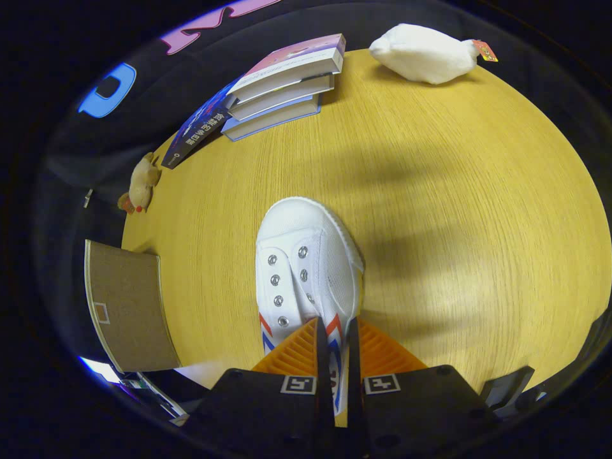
Check which of point (x=496, y=254) and the wooden table located at (x=468, y=190) is farther from the camera.
Answer: the wooden table located at (x=468, y=190)
Estimate the distance that separates point (x=170, y=273) and the white shoe located at (x=303, y=268). (Unit: m)
Answer: 0.309 m
Distance of point (x=229, y=166) from the lens in m?
Answer: 0.302 m
i need the depth for the white shoe located at (x=303, y=268)
(Unit: m)
Answer: 0.151 m
Okay, point (x=170, y=273) versus point (x=505, y=199): which one's closer to the camera?
Answer: point (x=505, y=199)
Camera distance of point (x=490, y=140) in m?
Answer: 0.134 m
